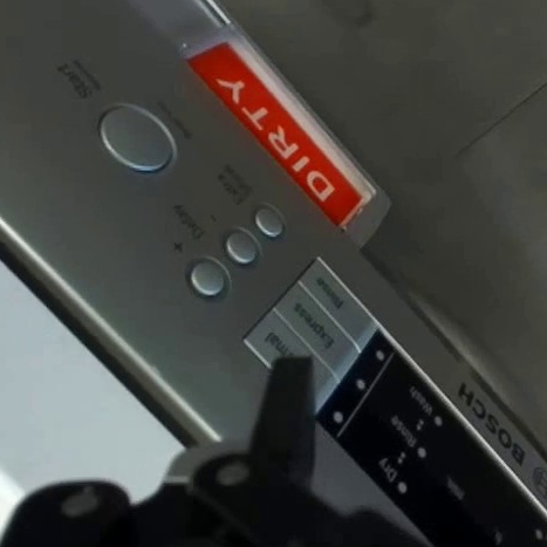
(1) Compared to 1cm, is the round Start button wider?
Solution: yes
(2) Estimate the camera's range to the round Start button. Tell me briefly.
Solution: I'd say 23.7cm.
